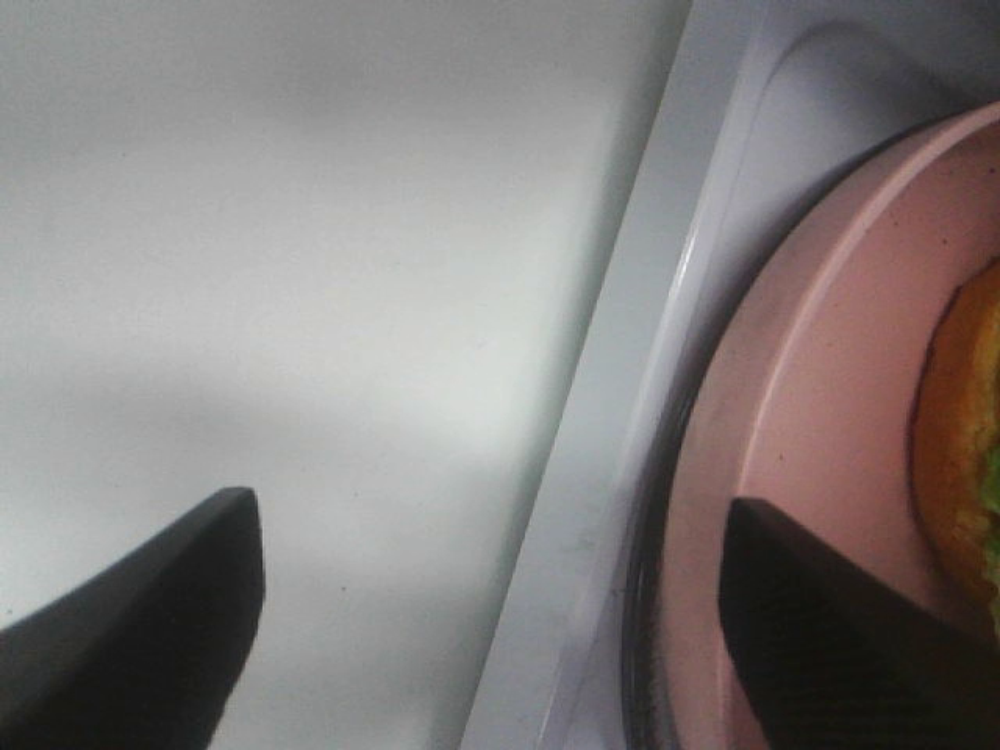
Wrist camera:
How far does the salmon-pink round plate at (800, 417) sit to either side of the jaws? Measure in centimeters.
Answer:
Right by 7.3 centimeters.
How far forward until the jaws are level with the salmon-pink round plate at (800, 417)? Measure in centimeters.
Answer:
6.8 centimeters.
